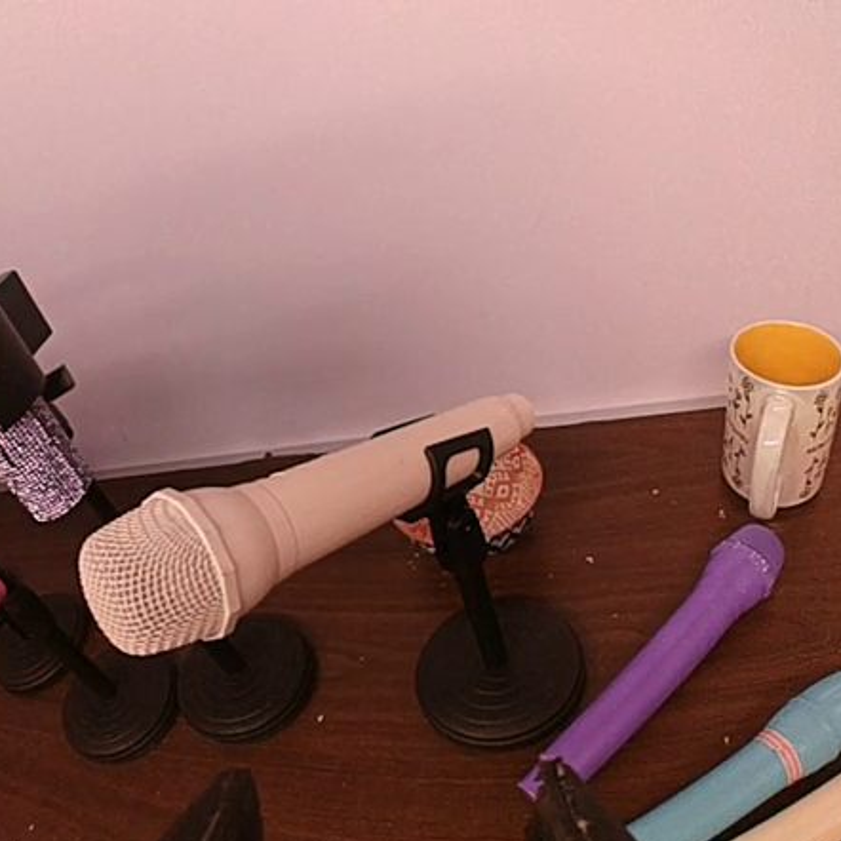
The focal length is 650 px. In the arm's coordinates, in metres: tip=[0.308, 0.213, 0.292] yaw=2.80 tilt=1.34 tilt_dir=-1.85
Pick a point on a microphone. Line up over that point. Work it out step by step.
Microphone: at (176, 569)
Where the gripper would land: below the picture
Error right in the picture ≈ -0.067 m
Error up in the picture ≈ 0.078 m
Picture right, in the arm's axes = (cos(yaw), sin(yaw)) = (cos(2.80), sin(2.80)) = (-0.942, 0.335)
Picture up, in the arm's axes = (-sin(yaw), cos(yaw)) = (-0.335, -0.942)
Move = error right · picture right + error up · picture up = -0.067 · (-0.942, 0.335) + 0.078 · (-0.335, -0.942) = (0.037, -0.096) m
Target = tip + move = (0.308, 0.213) + (0.037, -0.096) = (0.345, 0.117) m
Distance to move = √(0.037² + (-0.096)²) = 0.103 m
Lined up already (within 0.02 m)? 0.103 ≥ 0.02, so no
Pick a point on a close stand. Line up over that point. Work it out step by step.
Close stand: at (248, 684)
Where the gripper would land: below the picture
Error right in the picture ≈ -0.177 m
Error up in the picture ≈ 0.203 m
Picture right, in the arm's axes = (cos(yaw), sin(yaw)) = (cos(2.80), sin(2.80)) = (-0.942, 0.335)
Picture up, in the arm's axes = (-sin(yaw), cos(yaw)) = (-0.335, -0.942)
Move = error right · picture right + error up · picture up = -0.177 · (-0.942, 0.335) + 0.203 · (-0.335, -0.942) = (0.099, -0.251) m
Target = tip + move = (0.308, 0.213) + (0.099, -0.251) = (0.407, -0.038) m
Distance to move = √(0.099² + (-0.251)²) = 0.270 m
Lined up already (within 0.02 m)? 0.270 ≥ 0.02, so no
